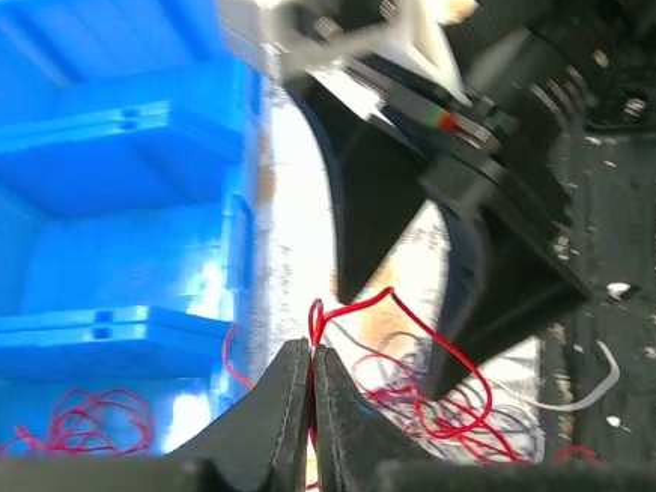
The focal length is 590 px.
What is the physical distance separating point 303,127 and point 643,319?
0.310m

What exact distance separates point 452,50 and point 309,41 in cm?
7.6

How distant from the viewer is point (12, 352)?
15.33 inches

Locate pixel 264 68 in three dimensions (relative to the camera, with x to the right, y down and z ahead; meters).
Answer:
(-0.019, -0.053, 0.179)

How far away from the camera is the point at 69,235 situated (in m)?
0.533

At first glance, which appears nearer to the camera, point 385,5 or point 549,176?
point 385,5

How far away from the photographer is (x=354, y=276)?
0.301 m

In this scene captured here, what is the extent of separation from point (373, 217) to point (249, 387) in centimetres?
19.0

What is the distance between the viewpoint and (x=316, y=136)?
0.262 meters

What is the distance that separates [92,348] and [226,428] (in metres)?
0.321

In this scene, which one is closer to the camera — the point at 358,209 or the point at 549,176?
the point at 549,176

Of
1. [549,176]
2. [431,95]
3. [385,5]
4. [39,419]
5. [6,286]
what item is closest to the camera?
[385,5]

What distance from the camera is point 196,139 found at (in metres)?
0.431

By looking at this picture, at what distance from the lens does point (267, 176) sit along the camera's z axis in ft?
1.688

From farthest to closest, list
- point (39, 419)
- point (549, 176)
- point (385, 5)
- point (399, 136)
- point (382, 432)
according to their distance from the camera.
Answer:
point (39, 419) > point (399, 136) > point (549, 176) > point (385, 5) > point (382, 432)

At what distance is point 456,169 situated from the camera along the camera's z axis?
0.178m

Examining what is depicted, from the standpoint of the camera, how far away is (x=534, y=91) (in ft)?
0.693

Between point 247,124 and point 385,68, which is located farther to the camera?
point 247,124

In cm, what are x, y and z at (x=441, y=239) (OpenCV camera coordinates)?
(8.7, -0.4, 45.8)

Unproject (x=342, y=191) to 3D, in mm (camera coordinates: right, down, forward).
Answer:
(6, -24, 272)

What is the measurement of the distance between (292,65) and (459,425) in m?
0.308

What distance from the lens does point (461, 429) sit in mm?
394

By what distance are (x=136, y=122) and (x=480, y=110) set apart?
0.299 meters
